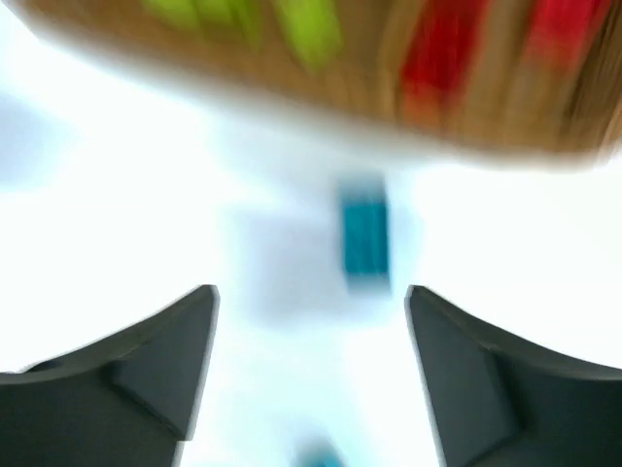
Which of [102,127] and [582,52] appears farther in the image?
[102,127]

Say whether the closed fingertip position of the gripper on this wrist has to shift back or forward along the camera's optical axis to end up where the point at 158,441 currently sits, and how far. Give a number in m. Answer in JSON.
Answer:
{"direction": "back", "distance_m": 0.052}

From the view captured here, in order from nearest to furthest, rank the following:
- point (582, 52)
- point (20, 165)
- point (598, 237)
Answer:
point (582, 52)
point (598, 237)
point (20, 165)

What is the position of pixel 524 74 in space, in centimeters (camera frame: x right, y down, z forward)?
(12.6, -10.0, 23.1)

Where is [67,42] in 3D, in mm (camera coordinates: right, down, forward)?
(-205, -160, 310)

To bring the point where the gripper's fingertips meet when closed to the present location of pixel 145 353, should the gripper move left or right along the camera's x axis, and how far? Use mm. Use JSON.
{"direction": "left", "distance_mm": 38}

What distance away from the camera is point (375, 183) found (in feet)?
0.873

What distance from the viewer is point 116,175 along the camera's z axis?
31.2 centimetres

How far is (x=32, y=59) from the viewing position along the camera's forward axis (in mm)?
319

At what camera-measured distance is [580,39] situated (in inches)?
8.32

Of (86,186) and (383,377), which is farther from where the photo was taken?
(86,186)

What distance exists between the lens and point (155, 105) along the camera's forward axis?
11.72 inches

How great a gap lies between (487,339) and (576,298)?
0.201 metres

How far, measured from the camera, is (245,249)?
11.52 inches

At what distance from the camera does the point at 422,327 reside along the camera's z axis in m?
0.134

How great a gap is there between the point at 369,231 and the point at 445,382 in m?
0.149

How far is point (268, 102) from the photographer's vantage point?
0.910 ft

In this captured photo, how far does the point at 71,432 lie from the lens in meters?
0.063

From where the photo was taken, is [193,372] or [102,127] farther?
[102,127]

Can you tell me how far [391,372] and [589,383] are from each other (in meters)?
0.238

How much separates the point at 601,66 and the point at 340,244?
18.4 cm

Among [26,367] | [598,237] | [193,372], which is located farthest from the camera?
[26,367]

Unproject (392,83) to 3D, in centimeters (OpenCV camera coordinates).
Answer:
(4.0, -8.3, 20.5)

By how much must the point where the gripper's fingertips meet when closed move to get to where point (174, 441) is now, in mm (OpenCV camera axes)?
(-38, 36, -42)

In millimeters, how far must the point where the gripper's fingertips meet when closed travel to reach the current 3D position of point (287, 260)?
139

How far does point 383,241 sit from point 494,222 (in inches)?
2.95

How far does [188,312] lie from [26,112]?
0.322 meters
